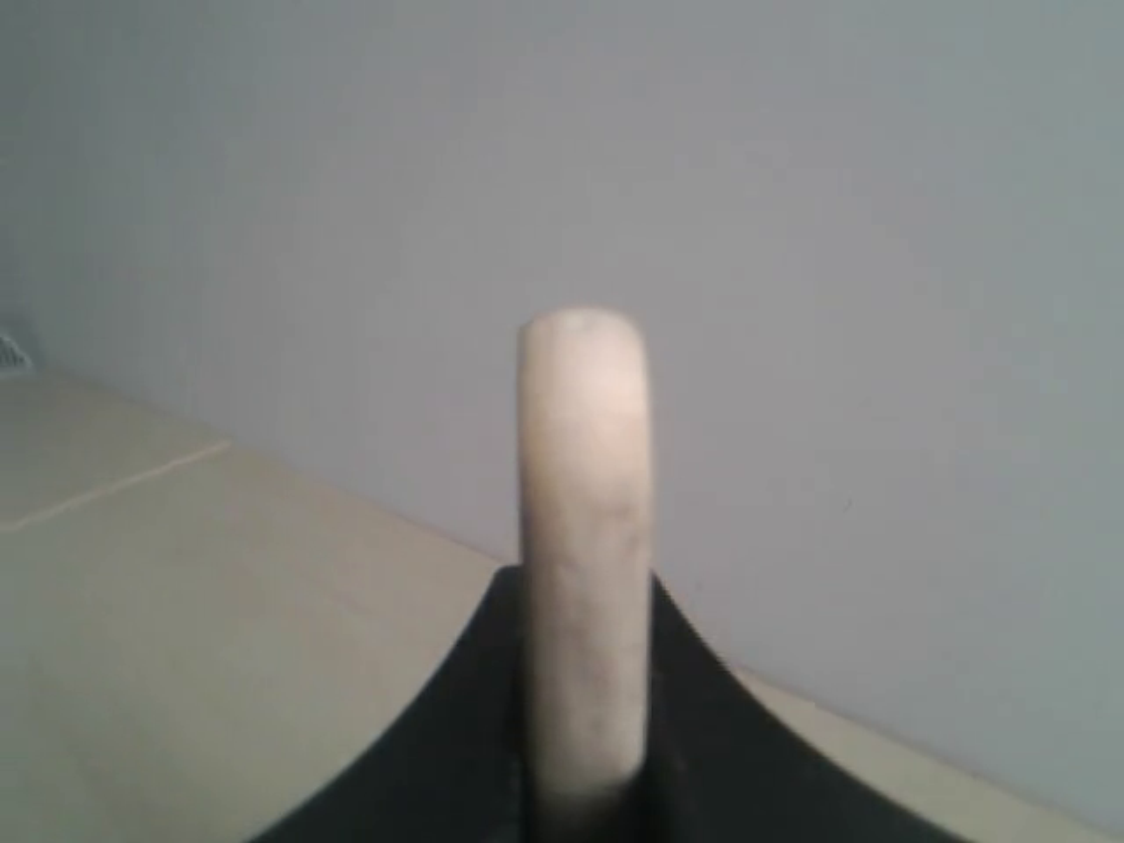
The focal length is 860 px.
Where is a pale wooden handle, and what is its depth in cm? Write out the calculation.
Pixel: (583, 369)
Edges: (528, 575), (649, 572)
Size in the image = √((649 − 528)² + (575 − 572)²) = 121 px
Real size ≈ 1.0 cm
Depth = focal length × real size / size in the image = 860 × 1.0 / 121 = 7.1 cm
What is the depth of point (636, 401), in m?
0.072
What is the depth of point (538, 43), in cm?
47.8
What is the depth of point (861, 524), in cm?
43.7
